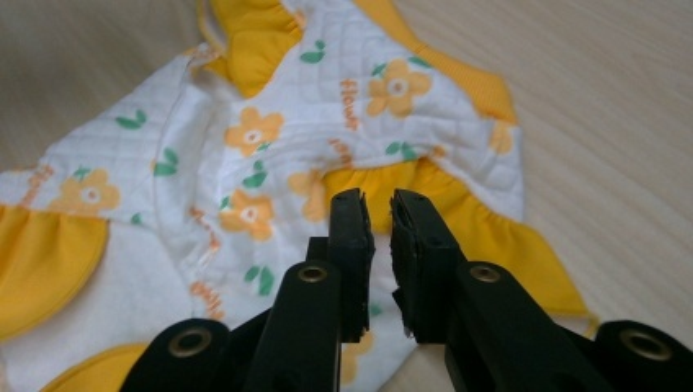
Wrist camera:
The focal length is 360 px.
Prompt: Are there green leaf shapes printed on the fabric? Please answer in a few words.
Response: Yes, there are.

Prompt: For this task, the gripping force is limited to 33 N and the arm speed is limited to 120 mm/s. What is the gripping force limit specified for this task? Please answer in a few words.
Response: 33 N

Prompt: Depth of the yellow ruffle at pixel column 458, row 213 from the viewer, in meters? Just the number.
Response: 0.155

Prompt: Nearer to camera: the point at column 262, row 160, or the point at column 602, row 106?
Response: point at column 262, row 160

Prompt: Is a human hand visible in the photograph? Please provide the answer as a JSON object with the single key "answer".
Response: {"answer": "no"}

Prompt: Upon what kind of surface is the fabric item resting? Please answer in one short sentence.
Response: The fabric item is resting on a light surface with a wood-grain appearance.

